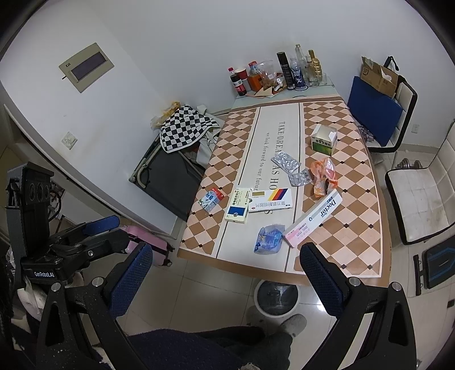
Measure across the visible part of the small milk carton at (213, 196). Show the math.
Actual size ≈ 10.6 cm
Edges: (202, 208), (219, 191)
Apparent size = √((219 - 202)² + (208 - 191)²) = 24 px
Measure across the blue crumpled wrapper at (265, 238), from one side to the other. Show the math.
Actual size ≈ 8.8 cm
Edges: (257, 236), (282, 242)
Apparent size = √((282 - 257)² + (242 - 236)²) = 26 px
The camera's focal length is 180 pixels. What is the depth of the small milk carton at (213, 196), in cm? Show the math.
Distance from the camera = focal length × actual size / apparent size = 180 × 10.6 / 24 = 79.5 cm
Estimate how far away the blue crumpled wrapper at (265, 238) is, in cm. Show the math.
Distance from the camera = focal length × actual size / apparent size = 180 × 8.8 / 26 = 60.9 cm
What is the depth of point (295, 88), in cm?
88.4
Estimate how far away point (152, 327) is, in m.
1.192
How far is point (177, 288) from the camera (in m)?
1.361
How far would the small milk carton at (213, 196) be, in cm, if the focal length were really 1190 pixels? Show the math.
Distance from the camera = focal length × actual size / apparent size = 1190 × 10.6 / 24 = 525.6 cm
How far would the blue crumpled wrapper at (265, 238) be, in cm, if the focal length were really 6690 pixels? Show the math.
Distance from the camera = focal length × actual size / apparent size = 6690 × 8.8 / 26 = 2264.3 cm
